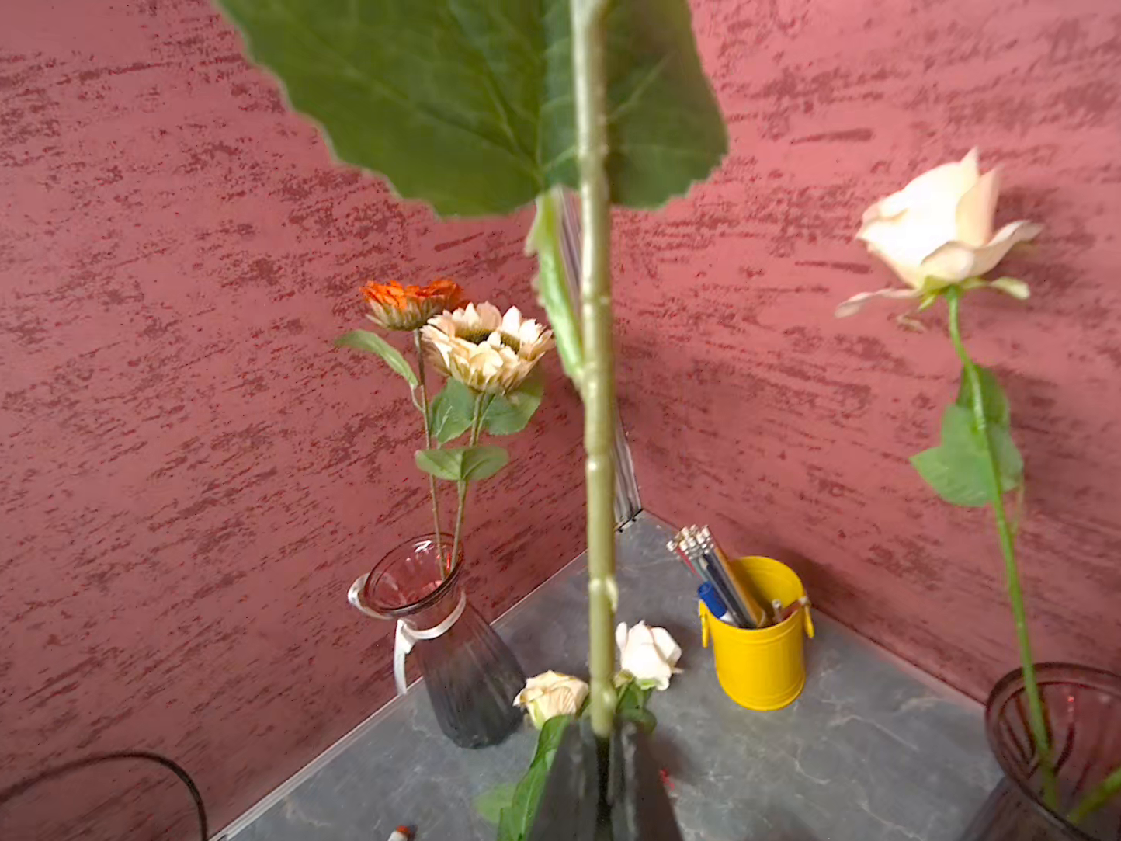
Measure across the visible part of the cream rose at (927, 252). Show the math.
Physical size ≈ 5.2 cm
Opposite edges: (891, 194), (948, 285)
Size in the image = sqrt((948 - 891)^2 + (285 - 194)^2) = 107 px
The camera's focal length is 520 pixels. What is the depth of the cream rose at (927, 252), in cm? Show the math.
Distance from the camera = focal length * physical size / size in the image = 520 * 5.2 / 107 = 25.3 cm
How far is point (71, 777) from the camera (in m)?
0.516
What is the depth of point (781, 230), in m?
0.442
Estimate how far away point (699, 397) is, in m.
0.629
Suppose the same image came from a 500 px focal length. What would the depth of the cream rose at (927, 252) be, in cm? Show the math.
Distance from the camera = focal length * physical size / size in the image = 500 * 5.2 / 107 = 24.3 cm
